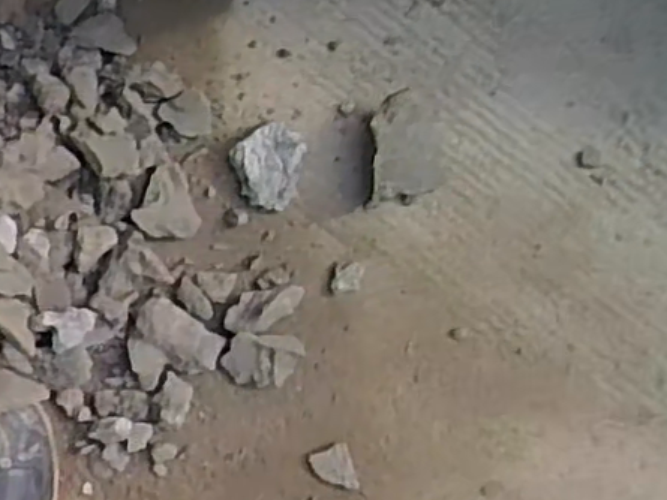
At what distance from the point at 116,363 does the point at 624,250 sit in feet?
1.61

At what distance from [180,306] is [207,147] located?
154 millimetres

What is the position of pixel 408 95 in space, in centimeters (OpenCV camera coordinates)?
(6.9, -14.4, 85.4)

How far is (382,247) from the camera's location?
0.88 meters

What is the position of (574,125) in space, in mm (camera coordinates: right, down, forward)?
(230, -120, 885)

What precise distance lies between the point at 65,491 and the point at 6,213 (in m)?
0.27

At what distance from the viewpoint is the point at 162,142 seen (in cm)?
87.8

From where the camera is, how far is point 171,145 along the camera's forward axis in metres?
0.88

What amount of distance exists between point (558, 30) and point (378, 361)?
36.2 centimetres

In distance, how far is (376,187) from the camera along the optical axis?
843 mm

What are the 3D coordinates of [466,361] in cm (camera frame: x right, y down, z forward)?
(12.6, 10.6, 88.4)

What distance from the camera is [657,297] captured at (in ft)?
2.92

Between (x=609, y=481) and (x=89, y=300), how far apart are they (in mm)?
515

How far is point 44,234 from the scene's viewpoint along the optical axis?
835 mm

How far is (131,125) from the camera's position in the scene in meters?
0.85

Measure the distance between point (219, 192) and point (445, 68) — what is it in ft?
0.82

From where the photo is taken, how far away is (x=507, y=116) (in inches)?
34.85

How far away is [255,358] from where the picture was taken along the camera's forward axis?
86.6 cm
